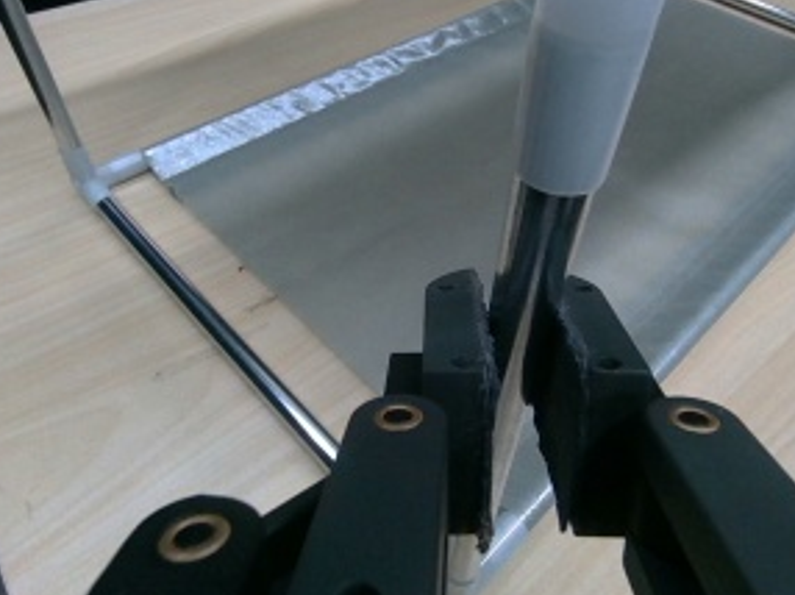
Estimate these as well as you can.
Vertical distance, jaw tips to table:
12.3cm.
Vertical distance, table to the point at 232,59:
0.0cm.
